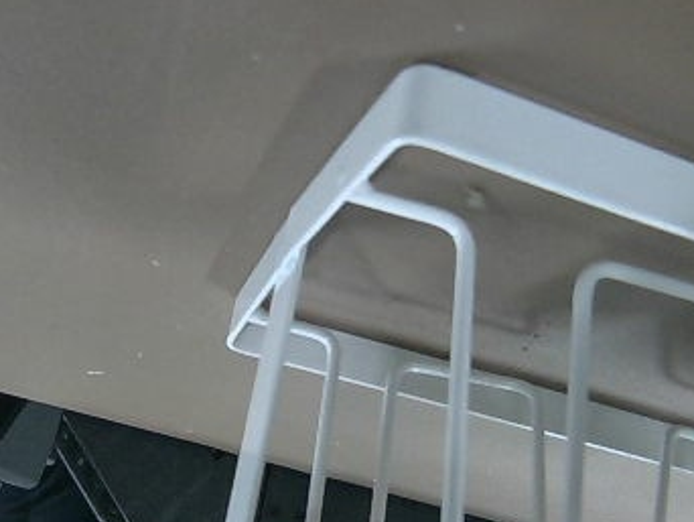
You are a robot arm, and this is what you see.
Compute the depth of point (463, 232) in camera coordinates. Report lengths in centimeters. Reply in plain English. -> Along the camera's viewing axis, point (463, 232) is 19 cm out.
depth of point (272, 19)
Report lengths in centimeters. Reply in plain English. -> Looking through the camera, point (272, 19) is about 15 cm away.
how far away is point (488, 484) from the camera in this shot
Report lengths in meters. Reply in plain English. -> Point (488, 484) has a depth from the camera of 0.41 m.
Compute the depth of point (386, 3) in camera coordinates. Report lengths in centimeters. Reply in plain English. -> In camera coordinates, point (386, 3) has a depth of 15 cm.
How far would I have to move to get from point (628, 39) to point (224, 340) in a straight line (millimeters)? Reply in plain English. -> distance from point (628, 39) to point (224, 340) is roughly 185 mm
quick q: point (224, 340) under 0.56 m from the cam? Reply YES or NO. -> YES
